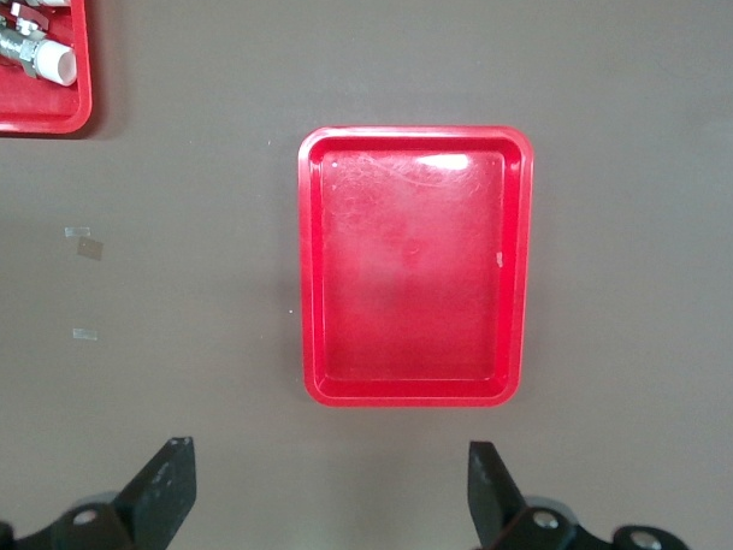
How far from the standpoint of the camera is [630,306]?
1.884 feet

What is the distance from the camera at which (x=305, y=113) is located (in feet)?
1.774

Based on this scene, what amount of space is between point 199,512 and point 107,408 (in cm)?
18.9

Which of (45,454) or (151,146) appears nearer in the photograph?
(151,146)

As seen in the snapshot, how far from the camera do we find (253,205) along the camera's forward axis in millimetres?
560

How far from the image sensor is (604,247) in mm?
562

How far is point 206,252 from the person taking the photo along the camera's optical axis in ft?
1.872

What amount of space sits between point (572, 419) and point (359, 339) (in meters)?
0.298

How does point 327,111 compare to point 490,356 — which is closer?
point 327,111

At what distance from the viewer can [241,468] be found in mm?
620

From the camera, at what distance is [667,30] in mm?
519

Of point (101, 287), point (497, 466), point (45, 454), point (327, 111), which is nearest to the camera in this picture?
point (497, 466)

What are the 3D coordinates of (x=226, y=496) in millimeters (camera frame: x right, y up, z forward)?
(-191, -303, 628)

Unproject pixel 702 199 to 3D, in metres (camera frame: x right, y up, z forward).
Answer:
(0.400, 0.090, 0.551)

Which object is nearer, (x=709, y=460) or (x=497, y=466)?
(x=497, y=466)

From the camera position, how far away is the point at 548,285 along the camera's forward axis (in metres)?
0.571

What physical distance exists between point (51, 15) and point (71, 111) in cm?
9.9

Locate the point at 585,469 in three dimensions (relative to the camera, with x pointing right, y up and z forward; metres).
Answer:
(0.293, -0.261, 0.613)

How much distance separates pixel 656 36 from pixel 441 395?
479 millimetres

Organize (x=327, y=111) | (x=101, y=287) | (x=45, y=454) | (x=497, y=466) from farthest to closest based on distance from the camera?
(x=45, y=454), (x=101, y=287), (x=327, y=111), (x=497, y=466)

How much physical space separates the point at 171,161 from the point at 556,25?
0.468 metres

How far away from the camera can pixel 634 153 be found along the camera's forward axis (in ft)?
1.781

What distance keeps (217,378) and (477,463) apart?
522mm
